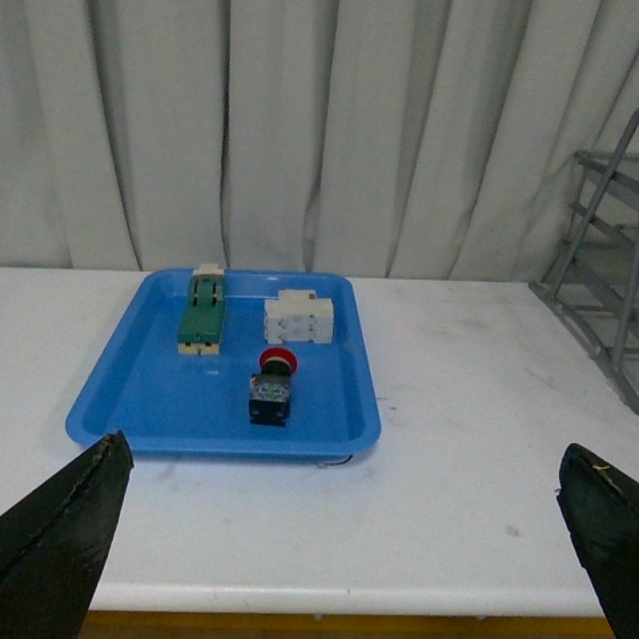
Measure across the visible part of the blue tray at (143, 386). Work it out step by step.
Physical size ≈ 26.4 cm
Edge pixels: (100, 355), (368, 371)
Size in pixels = √((368 - 100)² + (371 - 355)²) = 268 px
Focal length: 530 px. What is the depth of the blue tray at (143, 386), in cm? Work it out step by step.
Distance = focal length × physical size / size in pixels = 530 × 26.4 / 268 = 52.2 cm
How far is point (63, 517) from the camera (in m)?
0.076
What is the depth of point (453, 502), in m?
0.414
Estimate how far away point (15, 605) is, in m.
0.067
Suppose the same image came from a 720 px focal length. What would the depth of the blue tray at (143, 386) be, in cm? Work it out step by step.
Distance = focal length × physical size / size in pixels = 720 × 26.4 / 268 = 70.9 cm
